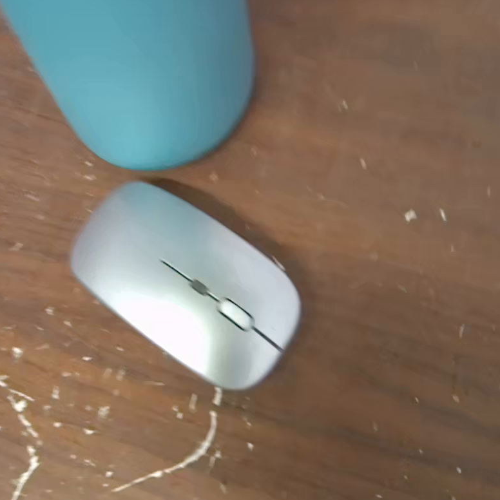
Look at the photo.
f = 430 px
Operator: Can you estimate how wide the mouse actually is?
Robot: roughly 5.6 cm
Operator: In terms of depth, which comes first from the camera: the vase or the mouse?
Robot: the vase
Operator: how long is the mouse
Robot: roughly 10.6 cm
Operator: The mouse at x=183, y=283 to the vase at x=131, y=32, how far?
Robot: roughly 8.8 cm
